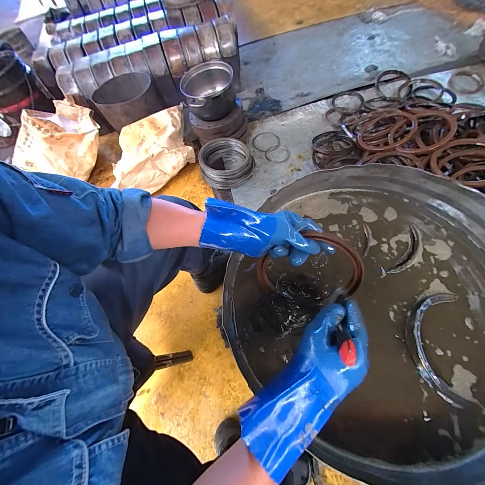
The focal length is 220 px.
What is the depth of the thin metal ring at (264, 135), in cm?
102.8
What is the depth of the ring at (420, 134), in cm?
80.0
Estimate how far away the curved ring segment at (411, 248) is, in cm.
46.0
